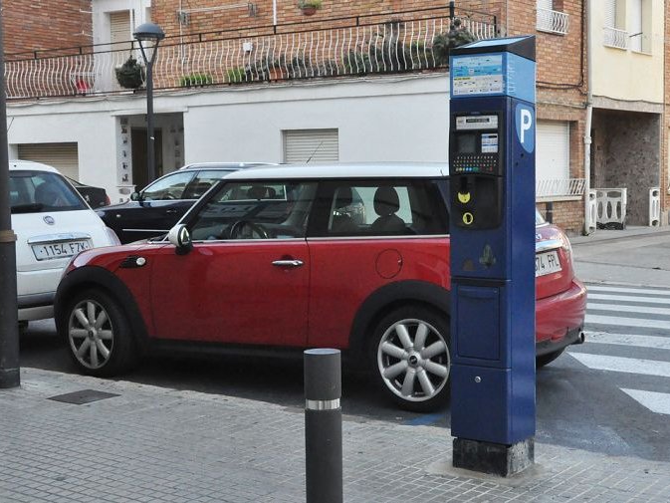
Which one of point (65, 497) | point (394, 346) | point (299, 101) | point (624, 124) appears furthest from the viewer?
point (624, 124)

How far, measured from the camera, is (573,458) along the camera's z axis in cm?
542

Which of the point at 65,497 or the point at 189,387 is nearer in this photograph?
the point at 65,497

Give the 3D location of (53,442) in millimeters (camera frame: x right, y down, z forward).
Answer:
(-1585, 1076, 5758)

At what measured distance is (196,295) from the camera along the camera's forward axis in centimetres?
749

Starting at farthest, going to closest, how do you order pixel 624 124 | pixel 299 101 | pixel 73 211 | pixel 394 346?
pixel 624 124
pixel 299 101
pixel 73 211
pixel 394 346

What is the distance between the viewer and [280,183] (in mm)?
7341

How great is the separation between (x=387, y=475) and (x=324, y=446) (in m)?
1.66

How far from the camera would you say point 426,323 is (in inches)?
261

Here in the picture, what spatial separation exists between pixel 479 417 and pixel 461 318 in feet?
1.64

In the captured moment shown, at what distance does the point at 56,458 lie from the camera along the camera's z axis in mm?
5439

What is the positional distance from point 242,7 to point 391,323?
17873 millimetres

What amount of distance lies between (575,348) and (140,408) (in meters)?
4.16

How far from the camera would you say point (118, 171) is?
74.2 feet

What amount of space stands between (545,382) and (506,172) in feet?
10.6

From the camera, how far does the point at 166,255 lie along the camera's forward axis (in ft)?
25.0

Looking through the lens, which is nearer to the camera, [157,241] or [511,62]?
[511,62]

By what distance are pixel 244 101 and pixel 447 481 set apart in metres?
16.1

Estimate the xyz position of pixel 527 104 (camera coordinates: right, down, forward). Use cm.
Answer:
(95, -73, 503)

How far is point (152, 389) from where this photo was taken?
23.5ft

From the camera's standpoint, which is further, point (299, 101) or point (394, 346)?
point (299, 101)

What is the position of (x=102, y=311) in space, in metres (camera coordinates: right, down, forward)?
(-1.81, 0.46, 7.95)

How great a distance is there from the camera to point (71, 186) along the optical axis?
9847 mm
